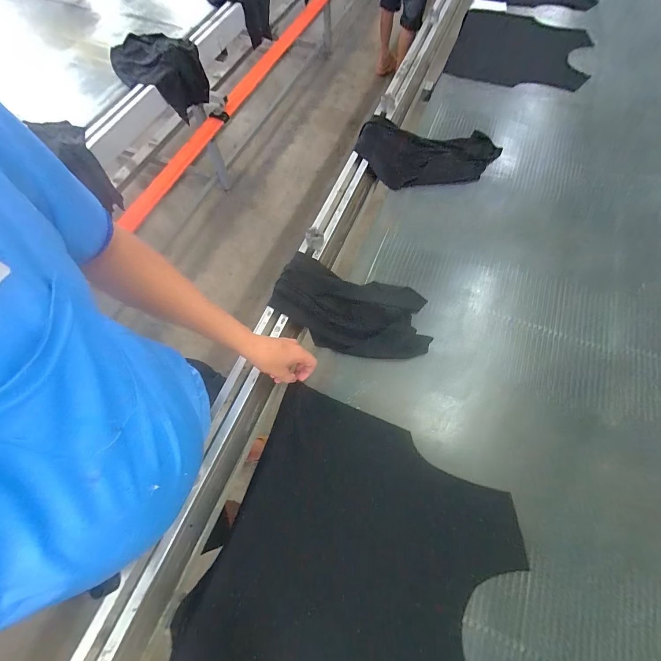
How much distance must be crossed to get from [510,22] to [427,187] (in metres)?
1.05

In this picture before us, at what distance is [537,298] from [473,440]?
0.35m

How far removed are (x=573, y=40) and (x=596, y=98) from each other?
0.972 feet

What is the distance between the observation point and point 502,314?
0.65 meters

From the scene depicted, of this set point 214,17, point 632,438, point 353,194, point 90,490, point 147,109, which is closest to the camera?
point 90,490

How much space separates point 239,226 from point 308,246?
4.050 ft

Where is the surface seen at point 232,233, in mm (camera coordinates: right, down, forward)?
(-551, -543, 1727)

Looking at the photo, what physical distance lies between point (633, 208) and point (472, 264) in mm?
545

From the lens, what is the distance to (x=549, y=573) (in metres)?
0.47

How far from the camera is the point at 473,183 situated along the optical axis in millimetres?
798

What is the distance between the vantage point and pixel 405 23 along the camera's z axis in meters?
2.08

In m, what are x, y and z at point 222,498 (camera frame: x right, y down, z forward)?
(-0.182, 0.284, 0.521)

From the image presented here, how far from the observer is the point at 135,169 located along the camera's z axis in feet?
5.93

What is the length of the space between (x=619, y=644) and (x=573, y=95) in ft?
4.60

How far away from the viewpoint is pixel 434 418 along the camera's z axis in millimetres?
550

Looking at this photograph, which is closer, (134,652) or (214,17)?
(134,652)

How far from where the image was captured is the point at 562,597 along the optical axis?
17.93 inches

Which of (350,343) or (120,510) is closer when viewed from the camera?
(120,510)

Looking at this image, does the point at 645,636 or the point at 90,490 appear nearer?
the point at 90,490

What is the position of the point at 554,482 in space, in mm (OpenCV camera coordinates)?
(384, 261, 529)

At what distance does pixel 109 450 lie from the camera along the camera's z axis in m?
0.25

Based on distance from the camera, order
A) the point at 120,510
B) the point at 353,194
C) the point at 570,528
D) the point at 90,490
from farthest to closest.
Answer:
the point at 353,194
the point at 570,528
the point at 120,510
the point at 90,490

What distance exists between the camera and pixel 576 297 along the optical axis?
0.67 m
